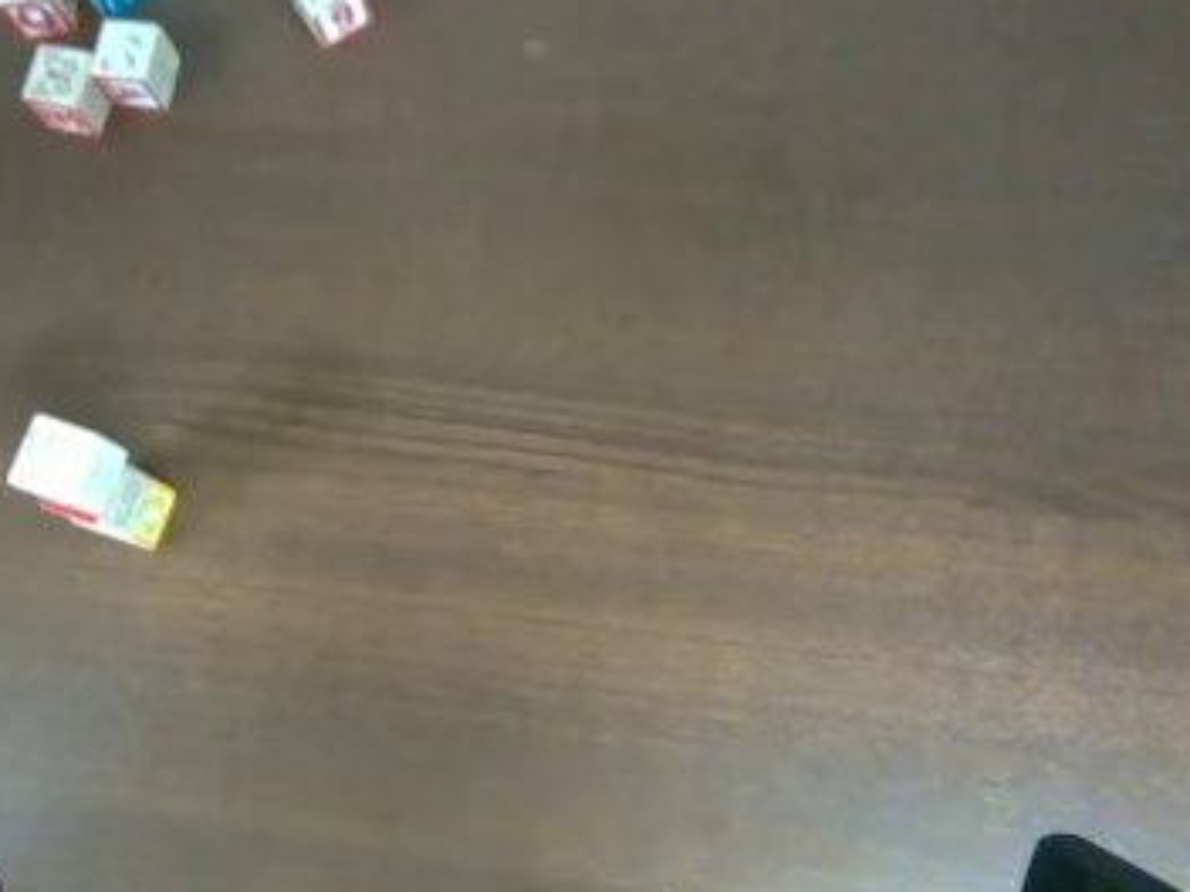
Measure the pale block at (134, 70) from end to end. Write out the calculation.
True span: about 4.1 cm
Opposite edges: (129, 106), (141, 22)
Span in pixels = sqrt((141 - 129)^2 + (106 - 22)^2) = 85 px
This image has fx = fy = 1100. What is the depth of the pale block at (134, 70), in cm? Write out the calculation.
Distance from the camera = focal length * true span / span in pixels = 1100 * 4.1 / 85 = 53.1 cm
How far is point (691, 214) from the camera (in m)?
0.53
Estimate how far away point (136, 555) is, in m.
0.52
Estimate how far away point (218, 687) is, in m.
0.50
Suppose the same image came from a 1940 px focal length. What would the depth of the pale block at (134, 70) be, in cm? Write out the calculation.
Distance from the camera = focal length * true span / span in pixels = 1940 * 4.1 / 85 = 93.6 cm
